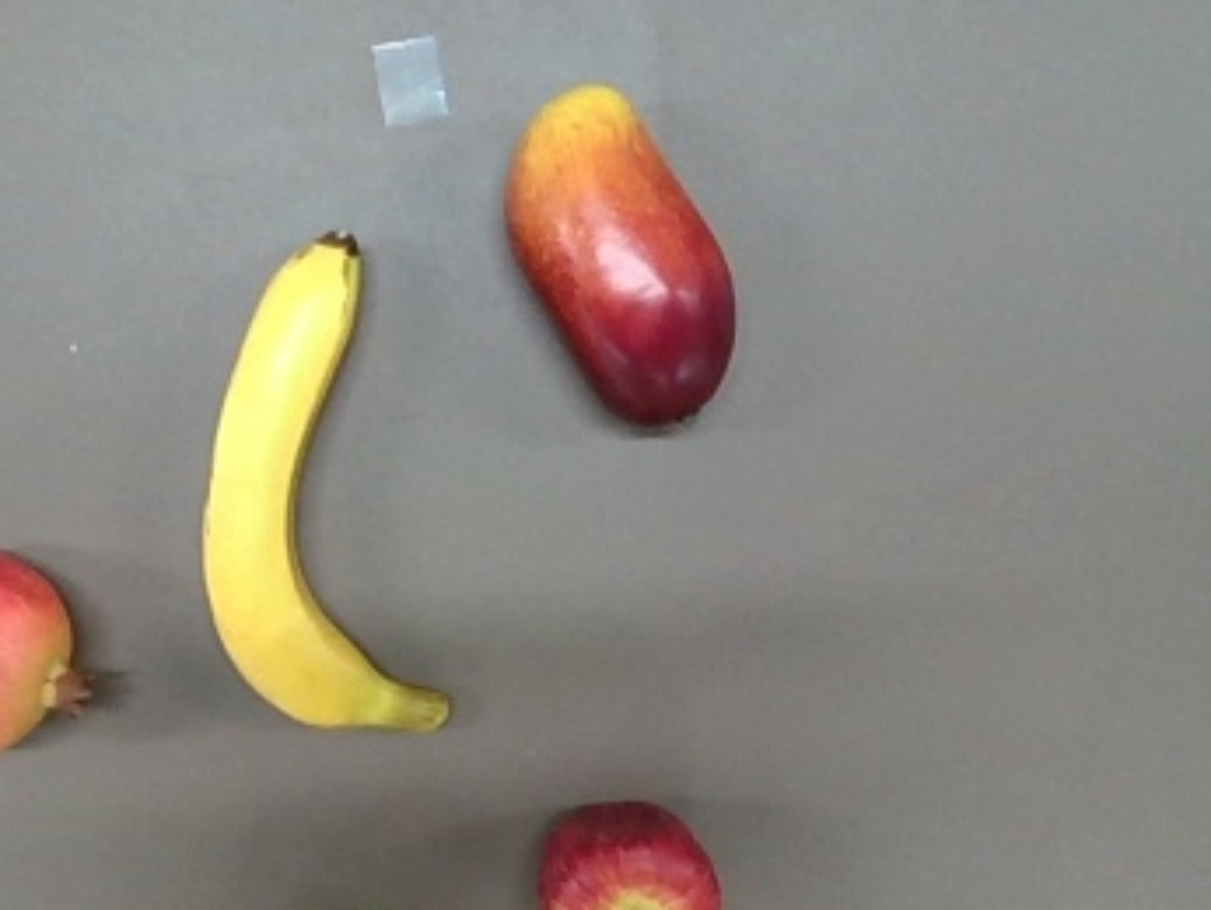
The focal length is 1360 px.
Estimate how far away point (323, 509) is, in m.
0.525
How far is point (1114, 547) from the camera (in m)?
0.522
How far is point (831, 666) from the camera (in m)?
0.532
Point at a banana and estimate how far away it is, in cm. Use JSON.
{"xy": [267, 509], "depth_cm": 49.1}
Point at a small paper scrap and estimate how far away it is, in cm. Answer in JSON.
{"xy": [411, 82], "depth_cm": 50.0}
